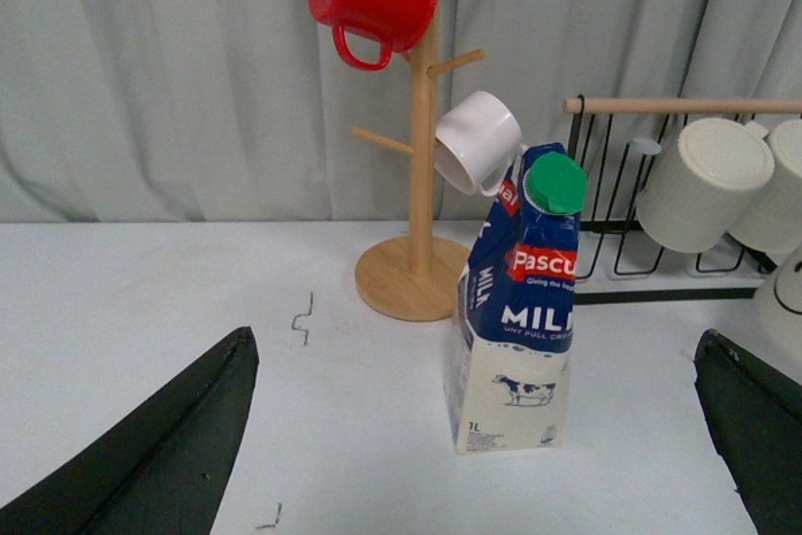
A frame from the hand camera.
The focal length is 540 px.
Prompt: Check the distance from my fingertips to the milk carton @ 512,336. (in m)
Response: 0.206 metres

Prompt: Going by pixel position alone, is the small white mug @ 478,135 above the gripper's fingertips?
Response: Yep

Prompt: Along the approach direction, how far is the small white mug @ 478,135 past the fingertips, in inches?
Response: 13.9 inches

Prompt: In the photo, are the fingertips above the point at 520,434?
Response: Yep

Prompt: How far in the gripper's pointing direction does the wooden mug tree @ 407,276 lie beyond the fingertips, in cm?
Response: 34.6 centimetres

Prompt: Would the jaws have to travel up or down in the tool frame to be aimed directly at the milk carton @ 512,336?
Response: Down

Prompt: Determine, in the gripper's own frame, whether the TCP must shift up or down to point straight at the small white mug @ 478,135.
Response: Down

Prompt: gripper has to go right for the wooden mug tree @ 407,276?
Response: Nope

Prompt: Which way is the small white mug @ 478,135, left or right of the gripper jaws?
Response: Right

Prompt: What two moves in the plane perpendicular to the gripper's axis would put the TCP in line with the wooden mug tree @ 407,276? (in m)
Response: Left 0.018 metres and down 0.237 metres

